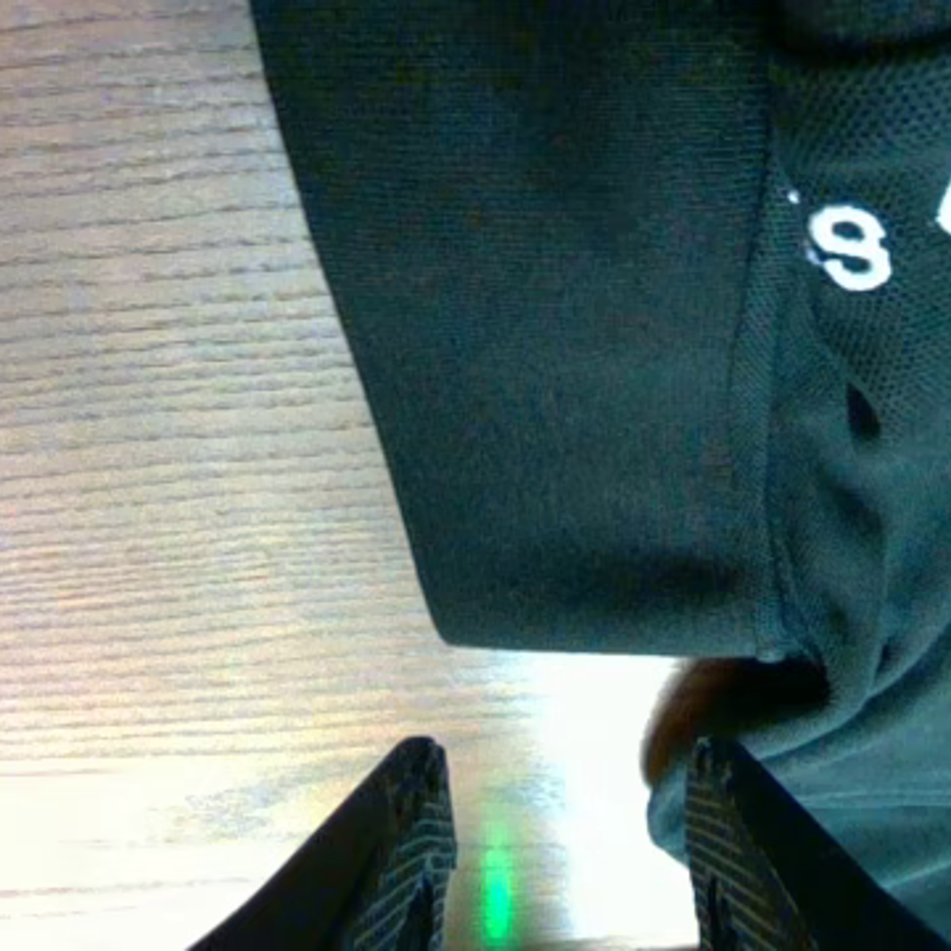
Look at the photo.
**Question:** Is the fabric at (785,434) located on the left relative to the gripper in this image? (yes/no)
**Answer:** no

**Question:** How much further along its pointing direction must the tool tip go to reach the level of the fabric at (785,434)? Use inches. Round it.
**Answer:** Roughly 2in ahead of the tips.

